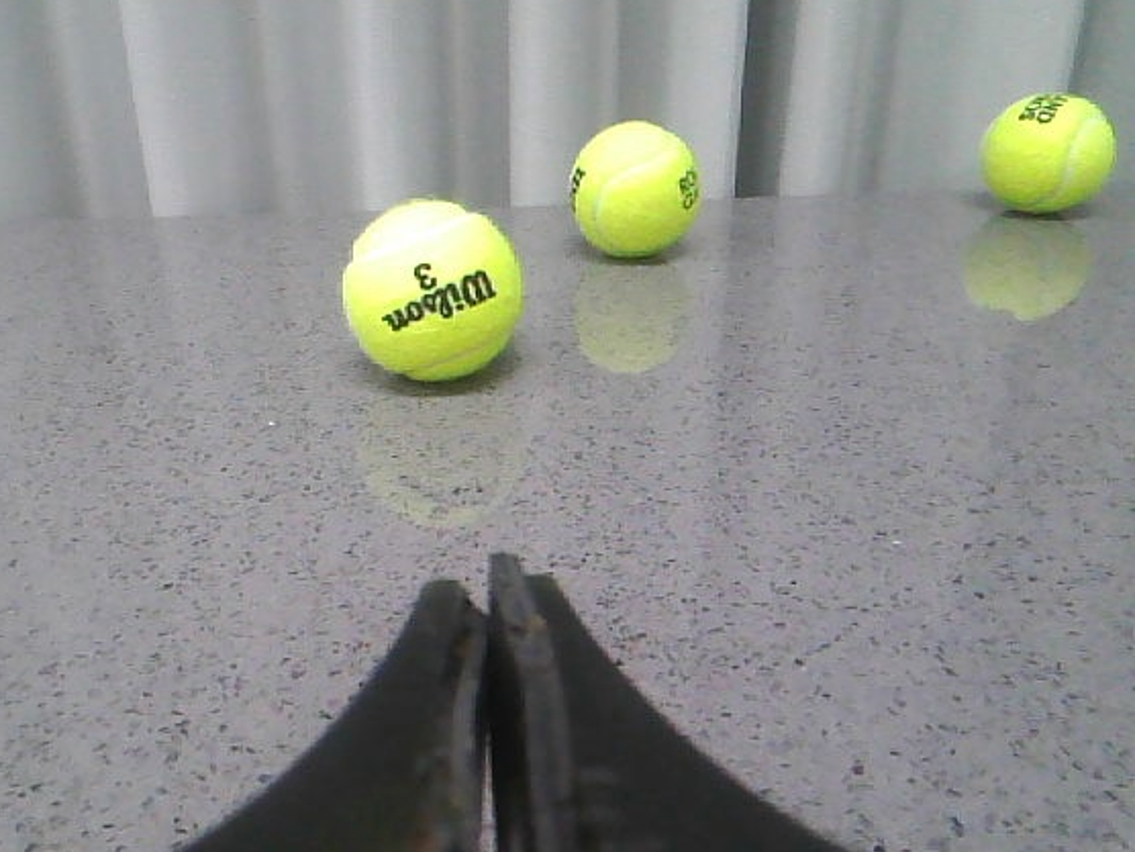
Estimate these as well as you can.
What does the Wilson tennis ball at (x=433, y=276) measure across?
~0.066 metres.
